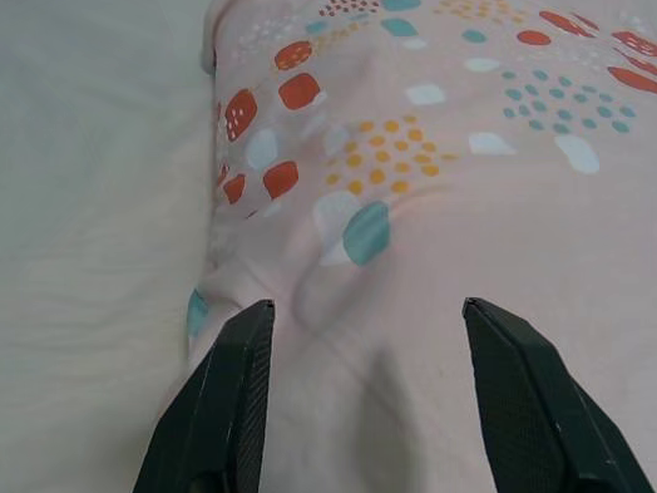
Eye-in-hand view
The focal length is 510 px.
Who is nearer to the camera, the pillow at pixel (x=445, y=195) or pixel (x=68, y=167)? the pillow at pixel (x=445, y=195)
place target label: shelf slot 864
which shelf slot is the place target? Slot 864
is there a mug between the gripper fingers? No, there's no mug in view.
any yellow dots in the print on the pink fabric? Yes, there are.
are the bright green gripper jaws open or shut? The jaws are black, not bright green, and they're open.
